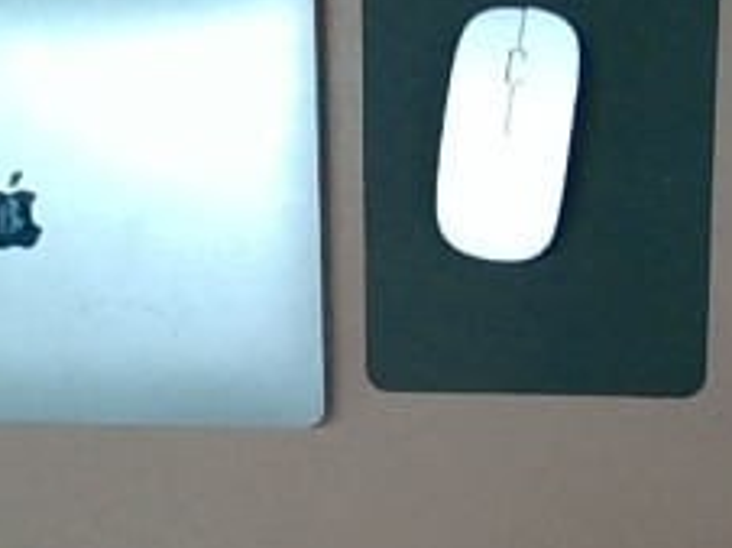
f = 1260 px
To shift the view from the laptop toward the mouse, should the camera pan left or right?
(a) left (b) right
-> b
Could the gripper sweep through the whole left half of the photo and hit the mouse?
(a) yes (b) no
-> b
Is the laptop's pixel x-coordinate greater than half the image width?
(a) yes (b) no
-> b
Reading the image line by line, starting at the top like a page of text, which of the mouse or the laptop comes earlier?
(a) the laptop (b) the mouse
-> b
